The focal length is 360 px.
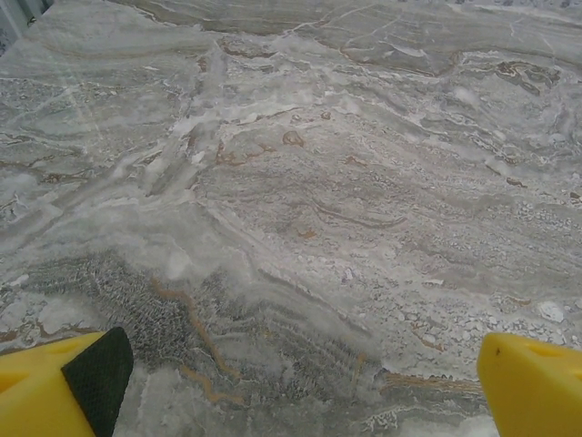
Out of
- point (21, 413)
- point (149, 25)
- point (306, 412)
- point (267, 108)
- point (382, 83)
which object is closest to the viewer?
point (21, 413)

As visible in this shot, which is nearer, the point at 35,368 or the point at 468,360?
the point at 35,368

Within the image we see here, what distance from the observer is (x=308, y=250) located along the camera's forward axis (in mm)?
182

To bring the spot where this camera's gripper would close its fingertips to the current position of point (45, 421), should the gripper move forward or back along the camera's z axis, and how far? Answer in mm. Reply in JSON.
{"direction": "back", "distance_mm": 27}

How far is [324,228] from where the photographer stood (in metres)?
0.191

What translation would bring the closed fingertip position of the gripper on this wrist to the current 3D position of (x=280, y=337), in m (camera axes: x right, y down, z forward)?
(-0.008, 0.016, 0.062)

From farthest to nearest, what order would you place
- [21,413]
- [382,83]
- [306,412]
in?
[382,83] → [306,412] → [21,413]

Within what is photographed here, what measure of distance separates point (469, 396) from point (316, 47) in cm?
27.9

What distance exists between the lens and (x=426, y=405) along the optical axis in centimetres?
13.9

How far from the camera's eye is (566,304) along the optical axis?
16.7 centimetres

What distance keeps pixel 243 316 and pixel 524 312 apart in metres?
0.130

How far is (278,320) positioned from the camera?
159 mm

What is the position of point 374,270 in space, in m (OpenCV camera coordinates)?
(0.039, 0.025, 0.176)

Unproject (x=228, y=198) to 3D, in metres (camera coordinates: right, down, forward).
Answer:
(-0.038, -0.012, 0.202)

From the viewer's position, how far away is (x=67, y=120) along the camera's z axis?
24.0 cm

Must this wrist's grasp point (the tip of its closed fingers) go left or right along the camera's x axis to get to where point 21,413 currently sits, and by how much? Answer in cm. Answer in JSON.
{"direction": "left", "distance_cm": 4.8}

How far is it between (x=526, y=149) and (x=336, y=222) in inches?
5.72

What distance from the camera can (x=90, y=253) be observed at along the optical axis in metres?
0.177

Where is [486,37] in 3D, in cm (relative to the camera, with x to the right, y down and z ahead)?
(17.7, -16.8, 32.7)

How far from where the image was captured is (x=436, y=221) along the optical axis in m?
0.195

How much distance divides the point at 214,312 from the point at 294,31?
10.66 inches

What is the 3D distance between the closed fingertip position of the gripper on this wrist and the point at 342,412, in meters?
0.062

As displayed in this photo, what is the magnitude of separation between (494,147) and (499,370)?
7.51 inches

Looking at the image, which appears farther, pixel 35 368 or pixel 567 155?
pixel 567 155

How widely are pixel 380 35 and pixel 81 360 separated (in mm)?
339

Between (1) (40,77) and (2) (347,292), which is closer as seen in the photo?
(2) (347,292)

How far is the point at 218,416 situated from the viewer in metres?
0.135
